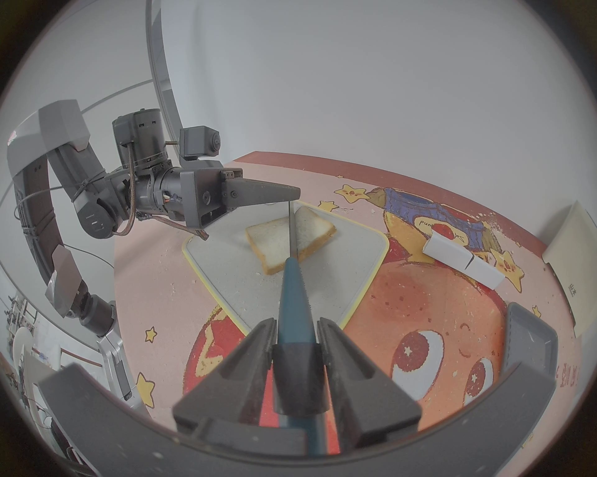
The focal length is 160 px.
[request] What distance separates the white cutting board at (347, 273) from the camera in cm? Number only.
[reply] 16.7
[request] depth from camera for point (360, 122)
In cm, please. Number only.
[reply] 32.7
[request] Give the depth of point (209, 141) relative to the camera. In cm, please. Number only.
[reply] 12.8
[request] Of the two, point (275, 298) and point (244, 259), which one is farther back?
[reply] point (244, 259)
[request] From where this photo was taken, how far away is point (238, 120) in cm? Number only.
[reply] 55.9
[request] Are the camera and point (196, 131) separated by more than 20 cm?
[reply] no
[request] From where this photo was taken, how far away is point (256, 284) in cm? Number only.
[reply] 16.8
